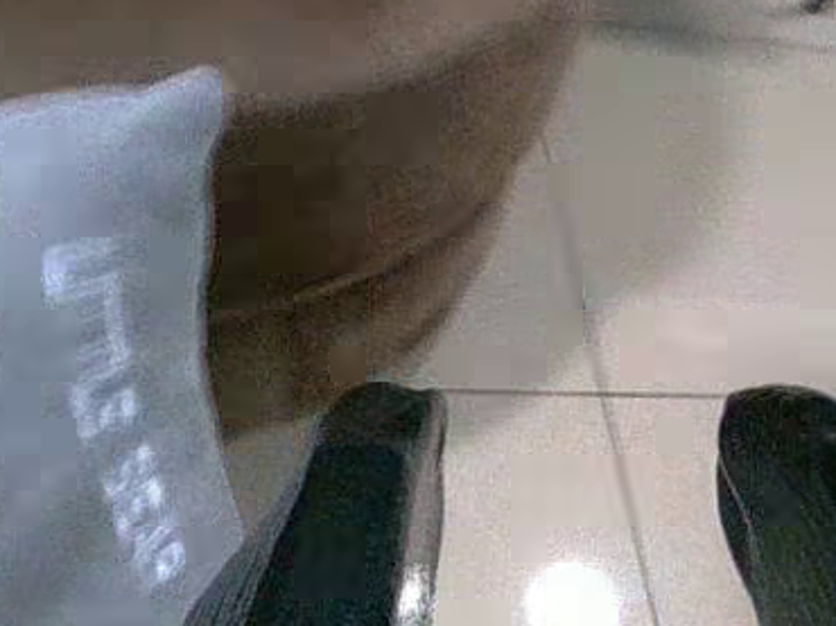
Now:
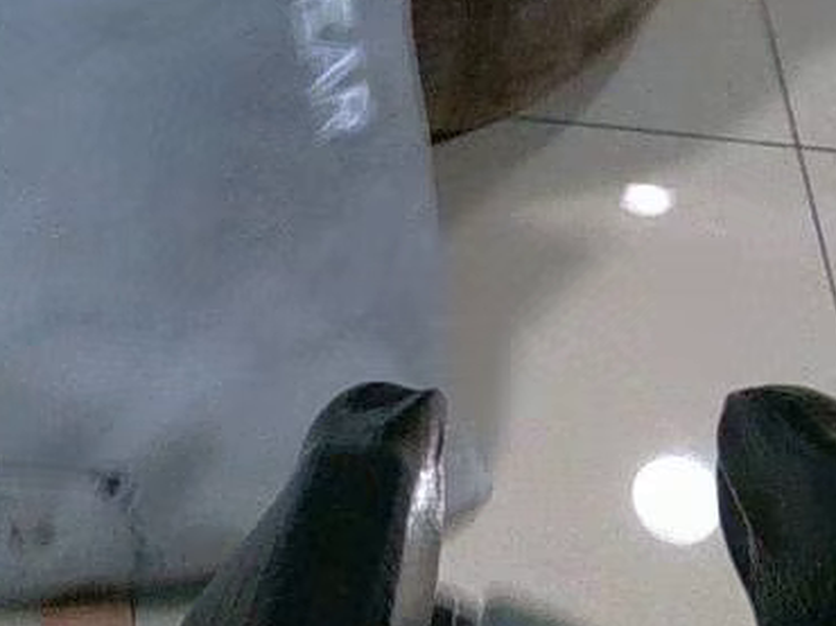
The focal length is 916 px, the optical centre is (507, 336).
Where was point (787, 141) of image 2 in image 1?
[592, 389]
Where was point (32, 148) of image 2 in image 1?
out of view
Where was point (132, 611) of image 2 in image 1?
out of view
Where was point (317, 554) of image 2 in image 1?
on the gripper
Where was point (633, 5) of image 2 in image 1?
[446, 304]
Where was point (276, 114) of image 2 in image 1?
[105, 590]
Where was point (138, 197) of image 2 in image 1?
out of view
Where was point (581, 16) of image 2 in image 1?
[396, 334]
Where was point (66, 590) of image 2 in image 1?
out of view
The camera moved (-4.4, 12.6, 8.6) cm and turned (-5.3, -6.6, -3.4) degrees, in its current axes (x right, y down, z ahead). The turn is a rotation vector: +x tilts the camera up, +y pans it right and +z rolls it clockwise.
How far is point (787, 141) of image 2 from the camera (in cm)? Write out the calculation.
In image 1: (592, 389)
Lens distortion: small
Corrected for the turn = (592, 389) rotated by (5.3, 6.6, 3.4) degrees = (699, 313)
Shift in y = 313 - 141 = 172 px
Pixels from centre = 313 - 336 = -23 px
Depth = (focal length * move down - pixels from centre * move ahead) / shift = (916 * 12.6 - (-23) * 8.6) / 172 = (11541.6 - (-197.8)) / 172 = 11739.4 / 172 = 68.3 cm
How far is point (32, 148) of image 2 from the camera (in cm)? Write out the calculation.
In image 1: out of view, so can't triangulate
Estimated depth ≈ 27.2 cm
